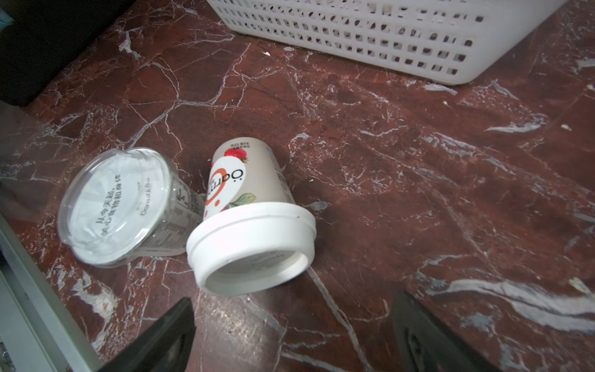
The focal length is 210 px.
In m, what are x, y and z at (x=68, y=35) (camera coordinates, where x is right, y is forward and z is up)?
(-0.348, 0.324, 0.214)

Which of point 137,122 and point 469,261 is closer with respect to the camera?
point 469,261

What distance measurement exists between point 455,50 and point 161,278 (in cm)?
26.7

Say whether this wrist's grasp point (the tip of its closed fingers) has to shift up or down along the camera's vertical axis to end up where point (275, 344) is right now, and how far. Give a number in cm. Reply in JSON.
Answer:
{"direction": "down", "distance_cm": 4.7}

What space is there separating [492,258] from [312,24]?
8.31 inches

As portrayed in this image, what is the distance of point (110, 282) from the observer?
0.577ft

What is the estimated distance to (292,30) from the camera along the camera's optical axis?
206mm

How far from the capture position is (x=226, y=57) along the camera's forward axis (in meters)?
0.259

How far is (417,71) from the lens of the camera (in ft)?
0.574

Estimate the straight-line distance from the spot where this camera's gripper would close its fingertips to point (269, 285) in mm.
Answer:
42

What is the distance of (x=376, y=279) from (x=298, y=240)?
2.74 inches

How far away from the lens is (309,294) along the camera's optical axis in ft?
0.465

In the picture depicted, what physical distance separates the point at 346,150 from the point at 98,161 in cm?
18.2

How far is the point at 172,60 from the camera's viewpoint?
28.1 cm

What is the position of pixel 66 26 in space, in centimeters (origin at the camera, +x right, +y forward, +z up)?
(-34.5, 31.7, 22.3)

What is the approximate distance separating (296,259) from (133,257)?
9.5cm

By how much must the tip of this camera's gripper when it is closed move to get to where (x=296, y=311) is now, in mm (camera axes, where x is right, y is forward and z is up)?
(2, 44, -29)

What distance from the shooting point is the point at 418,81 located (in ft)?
0.613

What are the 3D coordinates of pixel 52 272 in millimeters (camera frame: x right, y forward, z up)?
(-221, 192, -77)

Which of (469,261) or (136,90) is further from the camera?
(136,90)

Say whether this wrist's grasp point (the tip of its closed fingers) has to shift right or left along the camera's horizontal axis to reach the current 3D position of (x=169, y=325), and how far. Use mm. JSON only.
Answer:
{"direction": "left", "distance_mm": 45}

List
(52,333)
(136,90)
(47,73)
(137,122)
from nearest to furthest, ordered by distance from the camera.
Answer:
(52,333) < (137,122) < (136,90) < (47,73)

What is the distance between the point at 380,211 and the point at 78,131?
36.5 cm

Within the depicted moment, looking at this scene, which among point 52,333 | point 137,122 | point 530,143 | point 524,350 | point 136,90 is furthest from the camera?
point 136,90

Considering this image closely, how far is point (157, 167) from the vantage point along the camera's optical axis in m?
0.134

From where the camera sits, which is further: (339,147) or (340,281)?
(339,147)

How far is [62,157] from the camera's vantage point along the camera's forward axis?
25.4 centimetres
